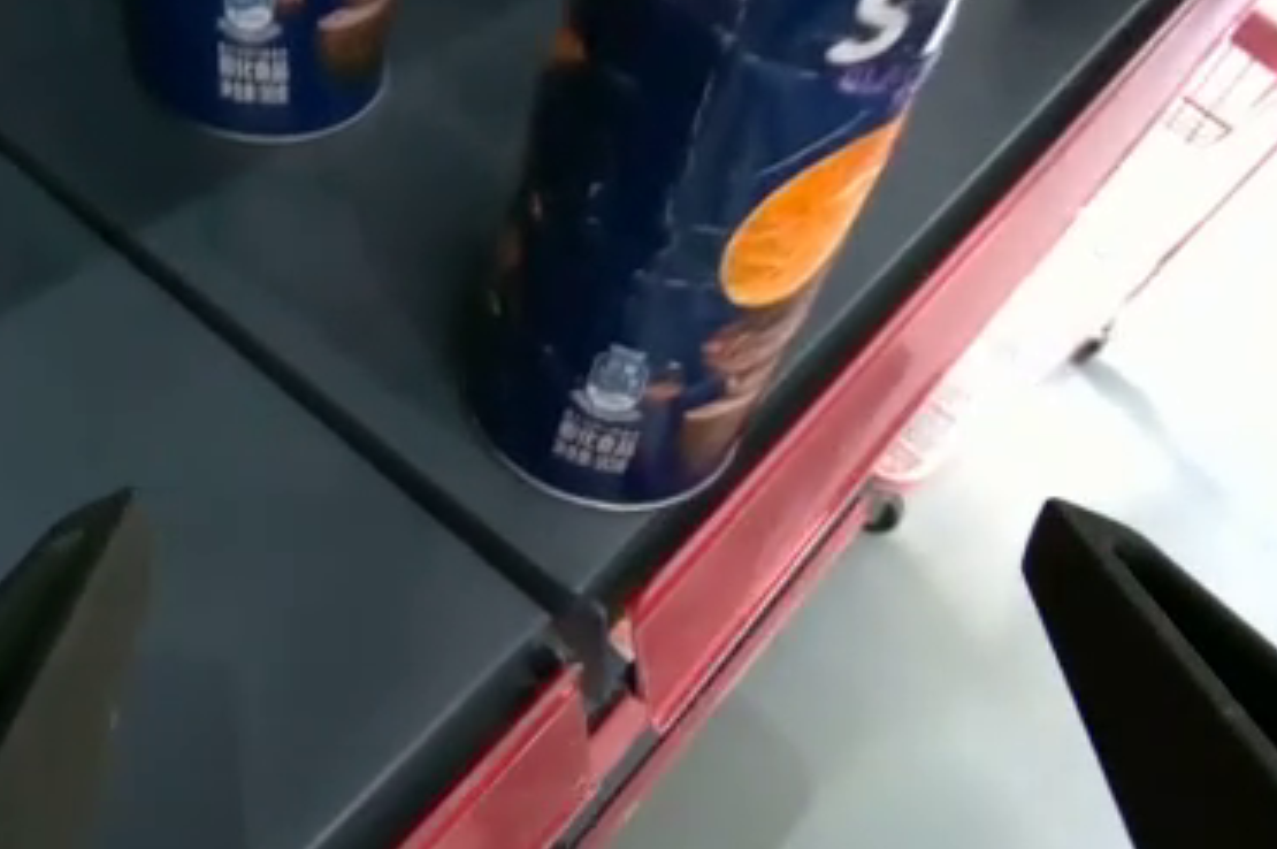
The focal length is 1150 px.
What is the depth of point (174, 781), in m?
0.209
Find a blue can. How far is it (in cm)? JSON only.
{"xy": [740, 50], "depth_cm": 16.5}
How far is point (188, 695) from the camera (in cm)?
21.8
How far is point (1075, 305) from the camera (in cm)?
141.3
